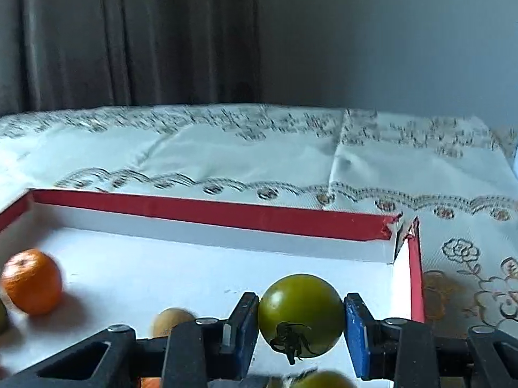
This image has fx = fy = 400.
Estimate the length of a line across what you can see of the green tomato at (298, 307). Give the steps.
Physical size ≈ 2.9 cm
Endpoints: (288, 276), (314, 356)
Apparent size = √((314 − 288)² + (356 − 276)²) = 84 px
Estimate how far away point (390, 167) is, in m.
0.408
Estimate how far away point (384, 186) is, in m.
0.373
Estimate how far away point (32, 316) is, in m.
0.214
